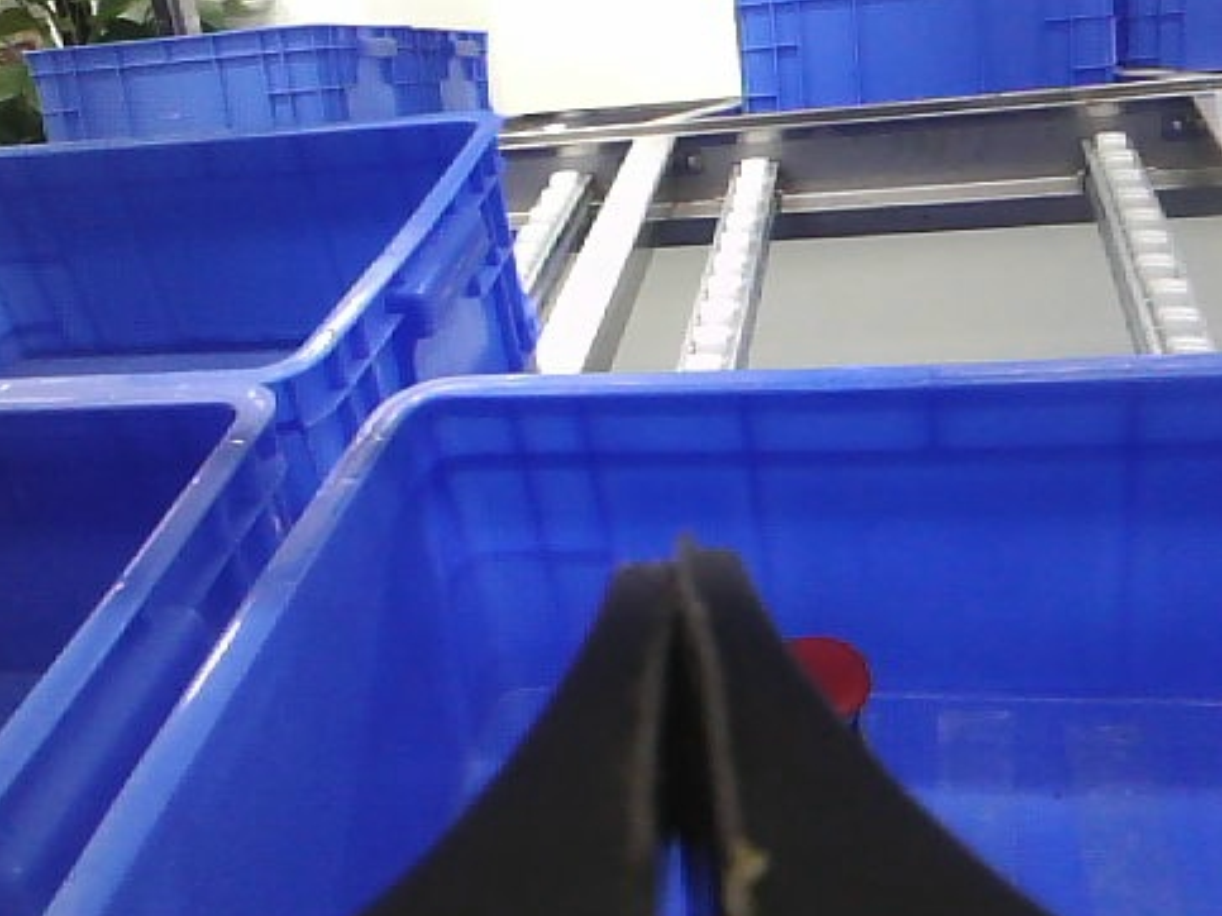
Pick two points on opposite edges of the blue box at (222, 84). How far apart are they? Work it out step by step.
True size ≈ 64.1 cm
Edges: (43, 102), (483, 58)
Size in pixels = √((483 - 43)² + (102 - 58)²) = 442 px
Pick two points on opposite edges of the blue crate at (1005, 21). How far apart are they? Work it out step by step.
True size ≈ 40.1 cm
Edges: (739, 44), (1114, 10)
Size in pixels = √((1114 - 739)² + (44 - 10)²) = 377 px
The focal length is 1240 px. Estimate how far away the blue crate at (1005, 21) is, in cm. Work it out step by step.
Depth = focal length × true size / size in pixels = 1240 × 40.1 / 377 = 131.9 cm
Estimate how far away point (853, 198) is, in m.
1.08
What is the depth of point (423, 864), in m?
0.07
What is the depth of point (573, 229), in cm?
106.0
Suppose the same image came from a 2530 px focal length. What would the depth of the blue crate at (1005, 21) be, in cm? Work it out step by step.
Depth = focal length × true size / size in pixels = 2530 × 40.1 / 377 = 269.1 cm
